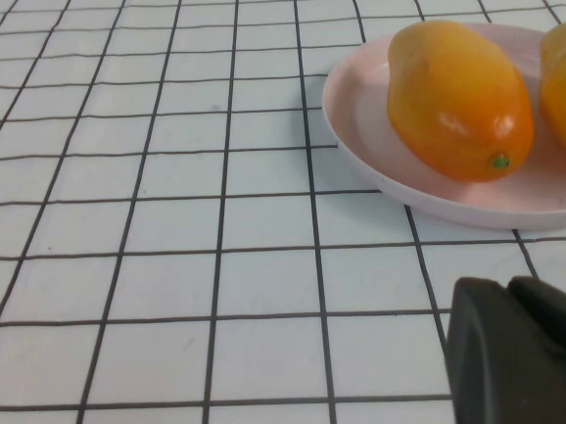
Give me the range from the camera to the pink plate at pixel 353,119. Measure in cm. 36 cm
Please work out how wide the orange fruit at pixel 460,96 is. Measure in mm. 70 mm
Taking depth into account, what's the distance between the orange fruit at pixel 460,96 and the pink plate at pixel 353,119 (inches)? 3 in
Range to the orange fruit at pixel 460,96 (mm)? 284 mm
